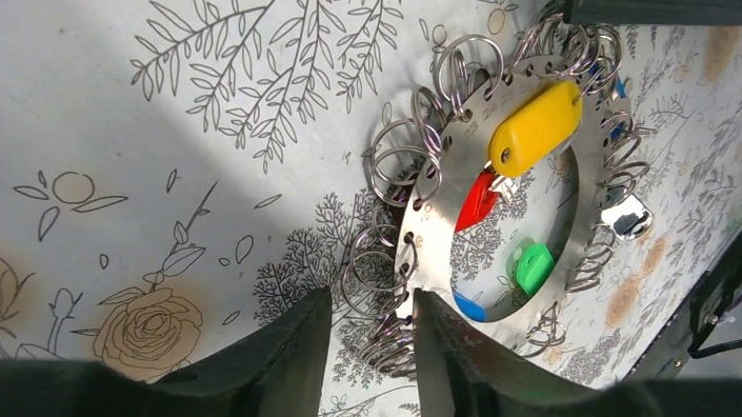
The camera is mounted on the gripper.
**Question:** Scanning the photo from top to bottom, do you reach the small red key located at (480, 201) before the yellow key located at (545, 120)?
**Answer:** no

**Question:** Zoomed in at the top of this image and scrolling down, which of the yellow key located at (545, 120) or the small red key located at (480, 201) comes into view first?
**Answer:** the yellow key

